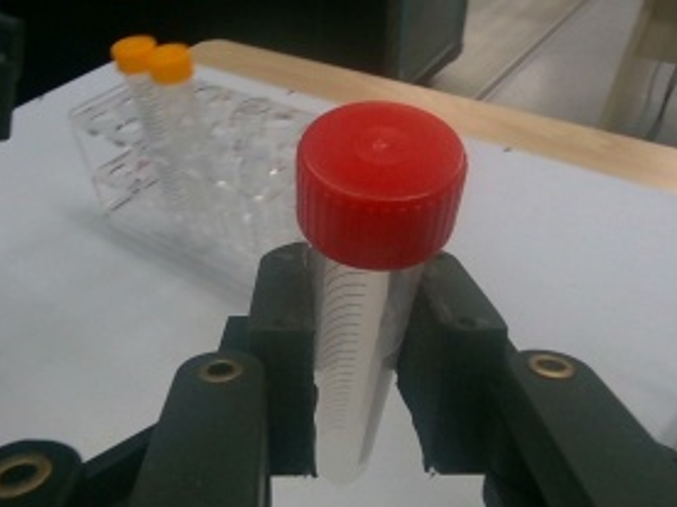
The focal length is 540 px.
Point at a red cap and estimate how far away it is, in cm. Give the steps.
Position in the image: (383, 162)
Edges: (298, 186), (462, 186)
Size in the image = 462 − 298 = 164 px
Real size ≈ 2.0 cm
Distance = focal length × real size / size in the image = 540 × 2.0 / 164 = 6.6 cm
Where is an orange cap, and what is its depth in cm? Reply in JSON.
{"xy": [131, 52], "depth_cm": 25.4}
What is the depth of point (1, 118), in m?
0.150
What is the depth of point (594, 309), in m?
0.287
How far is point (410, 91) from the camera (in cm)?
51.5
